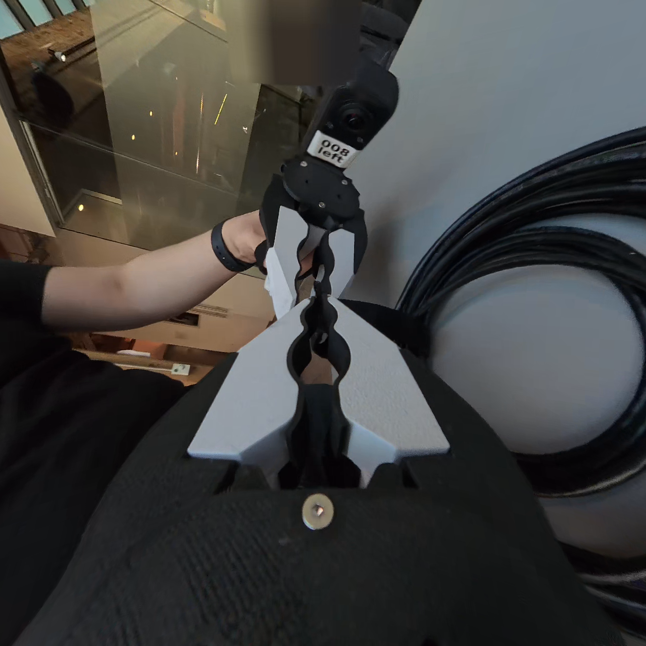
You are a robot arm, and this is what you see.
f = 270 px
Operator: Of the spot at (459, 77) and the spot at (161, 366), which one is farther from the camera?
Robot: The spot at (161, 366)
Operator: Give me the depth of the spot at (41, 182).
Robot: 2.193 meters
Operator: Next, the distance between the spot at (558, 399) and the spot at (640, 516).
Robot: 0.046 meters
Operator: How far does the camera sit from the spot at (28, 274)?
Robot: 0.329 meters
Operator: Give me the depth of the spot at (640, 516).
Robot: 0.101 meters
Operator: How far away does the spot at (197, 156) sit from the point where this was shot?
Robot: 2.110 meters
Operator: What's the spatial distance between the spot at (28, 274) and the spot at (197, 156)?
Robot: 2.256 meters
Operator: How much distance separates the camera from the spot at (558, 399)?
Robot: 0.131 meters
